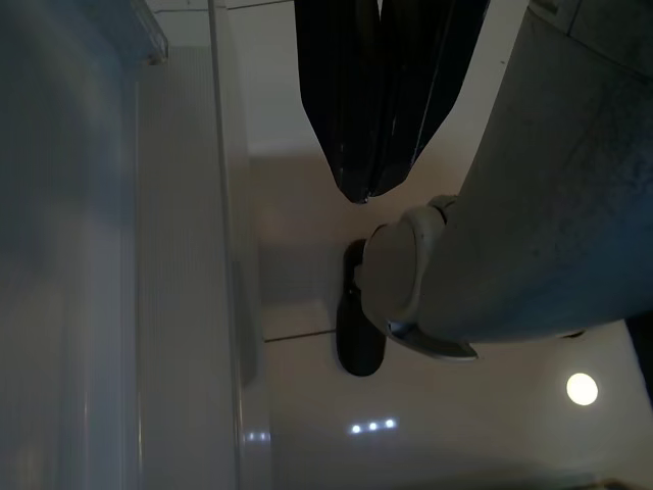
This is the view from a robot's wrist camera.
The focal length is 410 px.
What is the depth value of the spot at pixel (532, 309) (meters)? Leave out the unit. 0.170
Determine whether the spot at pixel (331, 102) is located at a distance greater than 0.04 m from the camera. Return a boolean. true
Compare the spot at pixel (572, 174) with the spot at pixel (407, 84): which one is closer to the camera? spot at pixel (407, 84)
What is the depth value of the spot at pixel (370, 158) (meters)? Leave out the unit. 0.084
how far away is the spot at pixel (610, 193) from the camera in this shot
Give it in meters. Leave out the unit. 0.122
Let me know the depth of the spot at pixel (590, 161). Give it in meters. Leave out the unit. 0.123
